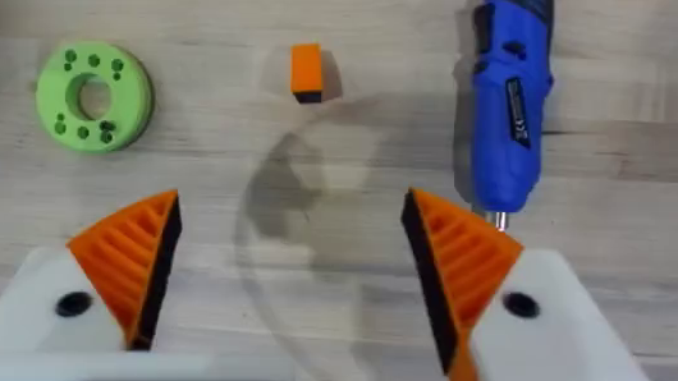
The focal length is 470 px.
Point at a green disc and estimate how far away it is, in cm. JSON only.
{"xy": [82, 60], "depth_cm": 36.7}
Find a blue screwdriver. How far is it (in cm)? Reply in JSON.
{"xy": [514, 13], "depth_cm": 32.5}
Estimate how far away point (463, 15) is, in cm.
36.3
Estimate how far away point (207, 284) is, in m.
0.395
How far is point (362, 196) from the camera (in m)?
0.380
